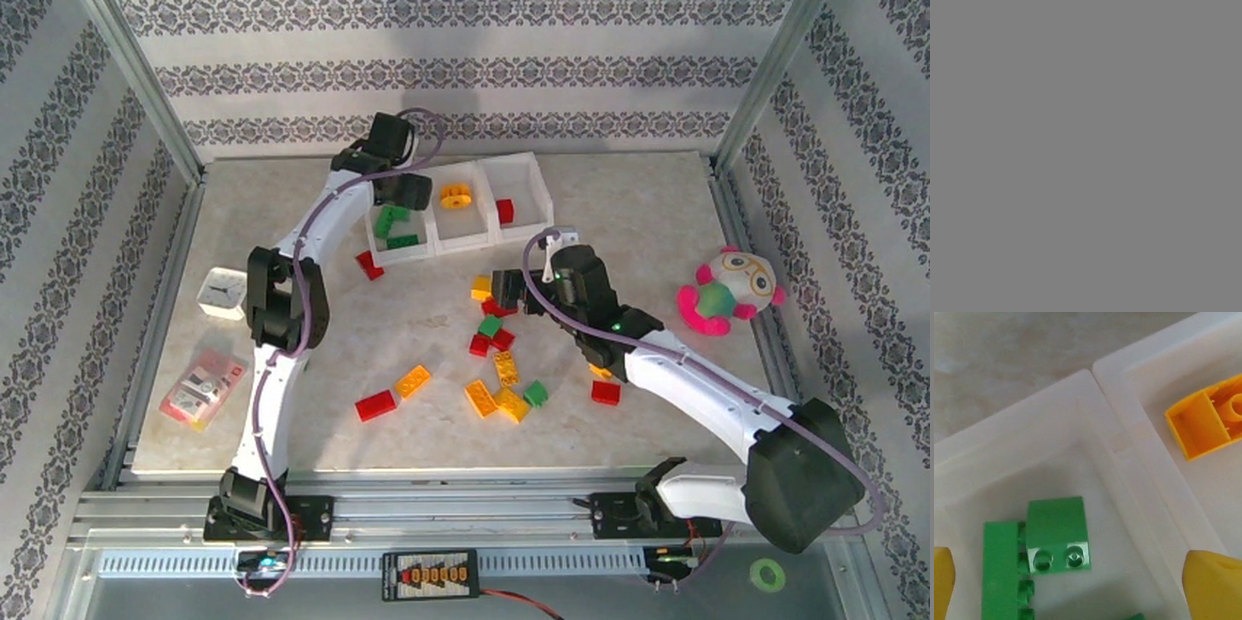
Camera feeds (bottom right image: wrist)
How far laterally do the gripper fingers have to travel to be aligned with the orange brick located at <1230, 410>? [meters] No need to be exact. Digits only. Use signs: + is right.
0.08
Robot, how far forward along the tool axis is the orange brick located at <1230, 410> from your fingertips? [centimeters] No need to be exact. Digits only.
8
